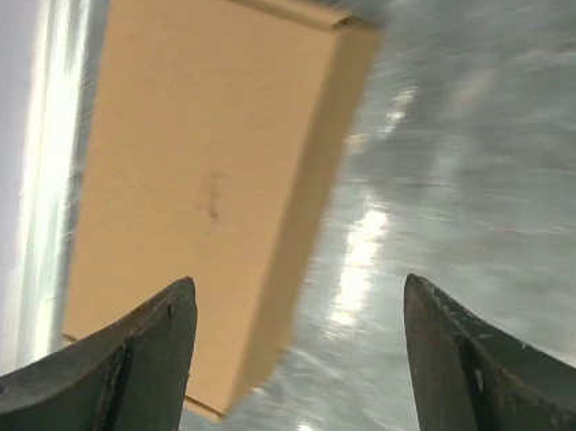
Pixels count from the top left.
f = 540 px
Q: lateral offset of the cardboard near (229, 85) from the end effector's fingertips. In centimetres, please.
left: 2.5 centimetres

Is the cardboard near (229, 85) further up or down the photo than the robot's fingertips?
up

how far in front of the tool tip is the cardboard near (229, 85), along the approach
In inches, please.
3.3 inches

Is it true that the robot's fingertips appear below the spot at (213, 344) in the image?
no

